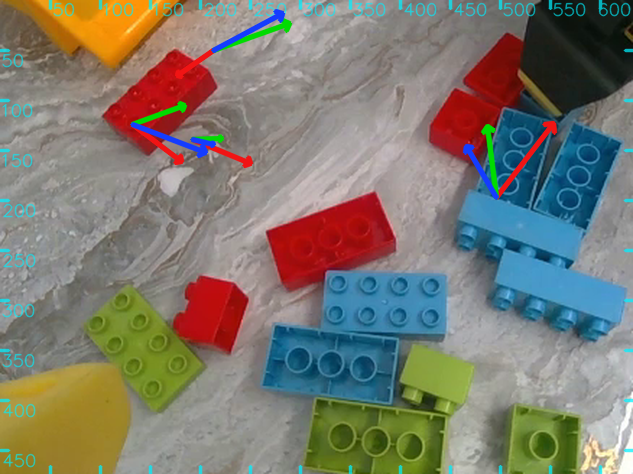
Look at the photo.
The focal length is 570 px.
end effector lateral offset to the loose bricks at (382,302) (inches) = left by 0.5
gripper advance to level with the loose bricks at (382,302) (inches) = 6.6
